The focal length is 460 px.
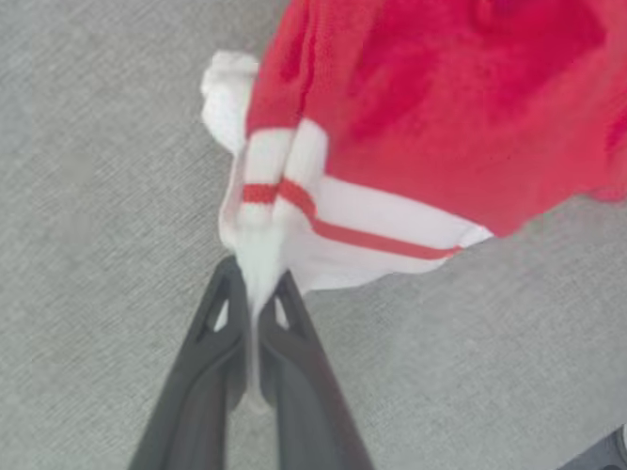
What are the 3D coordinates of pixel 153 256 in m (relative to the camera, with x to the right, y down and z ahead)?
(-0.068, 0.009, 0.191)

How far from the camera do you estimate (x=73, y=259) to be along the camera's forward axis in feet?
0.627

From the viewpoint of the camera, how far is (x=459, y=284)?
20.0 cm

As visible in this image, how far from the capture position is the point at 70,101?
0.188 metres

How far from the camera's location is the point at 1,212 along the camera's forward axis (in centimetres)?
19.0

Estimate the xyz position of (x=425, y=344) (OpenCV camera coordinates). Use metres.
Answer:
(0.048, 0.047, 0.203)

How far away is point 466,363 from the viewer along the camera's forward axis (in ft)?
0.677

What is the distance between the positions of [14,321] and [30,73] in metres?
0.110

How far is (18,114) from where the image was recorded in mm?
188

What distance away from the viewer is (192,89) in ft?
0.615

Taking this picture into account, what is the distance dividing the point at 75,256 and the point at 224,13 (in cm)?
12.1

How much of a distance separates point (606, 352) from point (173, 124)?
0.216m

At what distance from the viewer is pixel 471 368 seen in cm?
20.7

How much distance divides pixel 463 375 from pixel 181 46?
18.6 centimetres

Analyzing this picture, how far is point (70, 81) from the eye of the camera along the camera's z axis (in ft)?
0.614

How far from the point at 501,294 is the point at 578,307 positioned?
0.036 m

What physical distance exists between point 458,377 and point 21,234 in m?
0.203

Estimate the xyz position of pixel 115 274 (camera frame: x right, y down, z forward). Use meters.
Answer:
(-0.086, 0.017, 0.191)
